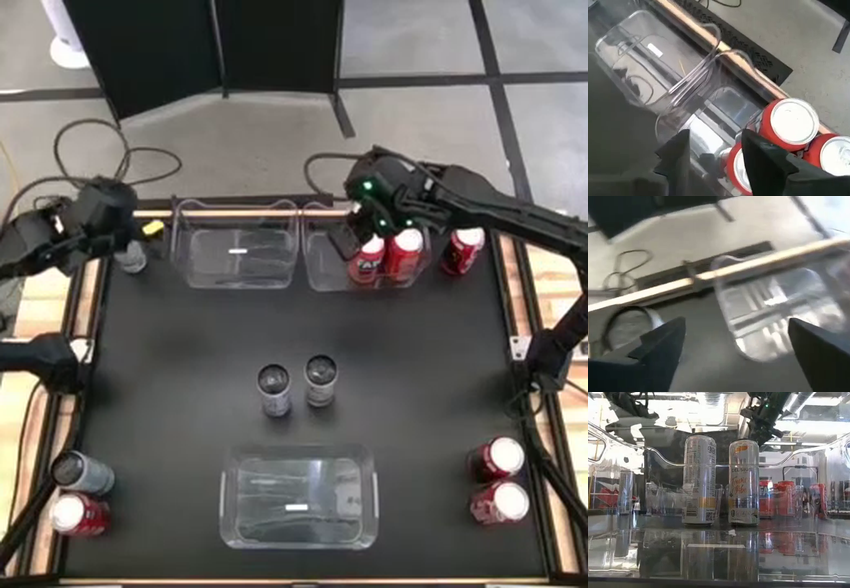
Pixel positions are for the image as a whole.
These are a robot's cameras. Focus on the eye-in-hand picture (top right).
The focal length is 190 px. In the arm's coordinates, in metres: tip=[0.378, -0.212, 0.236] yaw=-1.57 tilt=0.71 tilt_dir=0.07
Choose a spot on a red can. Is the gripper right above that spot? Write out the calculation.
Red can: at (737, 169)
Spot straight below the gripper: (710, 161)
Error right in the picture ≈ 0.027 m
Error up in the picture ≈ -0.015 m
Picture right, in the arm's axes = (cos(yaw), sin(yaw)) = (cos(-1.57), sin(-1.57)) = (0.001, -1.000)
Picture up, in the arm's axes = (-sin(yaw), cos(yaw)) = (1.000, 0.001)
Move = error right × picture right + error up × picture up = 0.027 × (0.001, -1.000) + (-0.015) × (1.000, 0.001) = (-0.015, -0.027) m
New position = tip + move = (0.378, -0.212) + (-0.015, -0.027) = (0.363, -0.239) m
Distance to move = √((-0.015)² + (-0.027)²) = 0.031 m
Lined up (within 0.02 m)? 0.031 ≥ 0.02, so no
